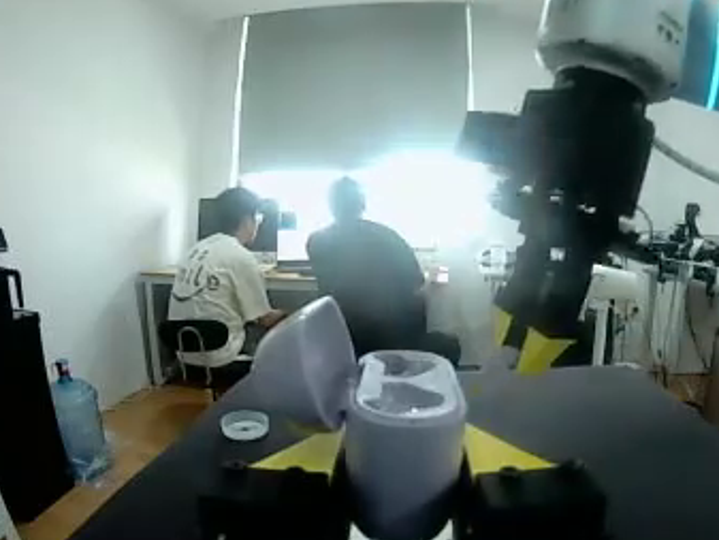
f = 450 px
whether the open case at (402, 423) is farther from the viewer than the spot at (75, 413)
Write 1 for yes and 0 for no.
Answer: 0
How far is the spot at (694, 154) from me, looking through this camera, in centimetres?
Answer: 237.0 centimetres
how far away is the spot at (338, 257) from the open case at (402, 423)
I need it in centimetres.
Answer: 181.0 centimetres
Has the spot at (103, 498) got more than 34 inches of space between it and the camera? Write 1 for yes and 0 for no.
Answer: 1
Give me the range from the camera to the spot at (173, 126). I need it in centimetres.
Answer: 269.3 centimetres
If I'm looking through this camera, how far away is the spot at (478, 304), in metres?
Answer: 2.541 metres
